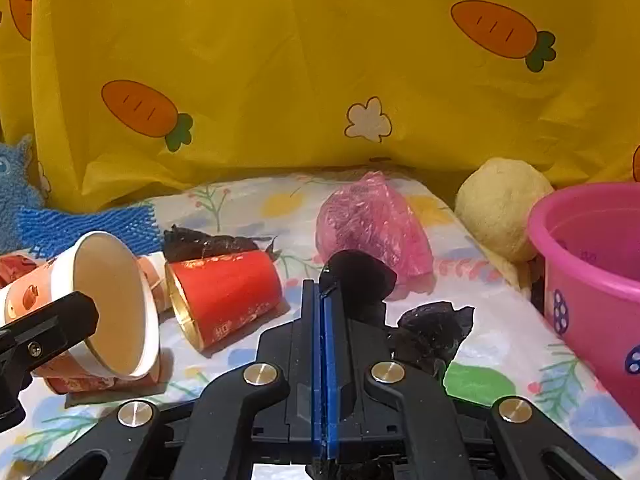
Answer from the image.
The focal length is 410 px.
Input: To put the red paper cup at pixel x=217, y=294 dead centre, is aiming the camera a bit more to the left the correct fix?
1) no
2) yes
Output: 2)
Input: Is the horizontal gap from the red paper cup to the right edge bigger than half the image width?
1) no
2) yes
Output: 2)
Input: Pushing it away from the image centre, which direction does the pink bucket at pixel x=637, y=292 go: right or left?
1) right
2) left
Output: 1)
